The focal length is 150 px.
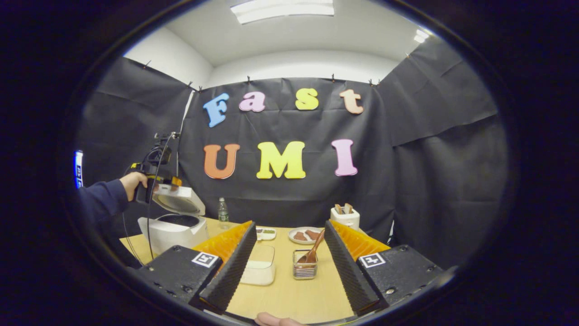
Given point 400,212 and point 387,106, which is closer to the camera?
point 400,212

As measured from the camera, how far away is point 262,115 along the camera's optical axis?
3.732 ft

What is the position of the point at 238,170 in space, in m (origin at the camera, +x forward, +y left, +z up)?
(1.054, 0.403, -0.044)

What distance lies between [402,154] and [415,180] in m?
0.26

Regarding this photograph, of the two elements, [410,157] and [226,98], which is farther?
[226,98]

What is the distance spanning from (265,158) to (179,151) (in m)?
0.86

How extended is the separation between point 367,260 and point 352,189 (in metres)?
1.03

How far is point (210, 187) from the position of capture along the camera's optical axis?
1016mm

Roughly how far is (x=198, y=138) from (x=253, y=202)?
31.84 inches

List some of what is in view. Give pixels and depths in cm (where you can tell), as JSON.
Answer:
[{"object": "chopstick holder", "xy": [304, 266], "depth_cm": 34.8}, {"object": "table", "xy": [289, 294]}]

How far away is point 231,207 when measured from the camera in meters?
1.00

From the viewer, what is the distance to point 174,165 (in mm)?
967

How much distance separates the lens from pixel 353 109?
1.10 m

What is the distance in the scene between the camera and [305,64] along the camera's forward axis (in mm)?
1368

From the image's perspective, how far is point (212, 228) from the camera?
2.413ft

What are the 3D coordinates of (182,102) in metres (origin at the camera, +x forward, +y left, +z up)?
(1.002, 1.073, 0.717)

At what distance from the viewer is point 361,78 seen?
1173mm

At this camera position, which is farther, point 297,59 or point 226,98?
point 297,59
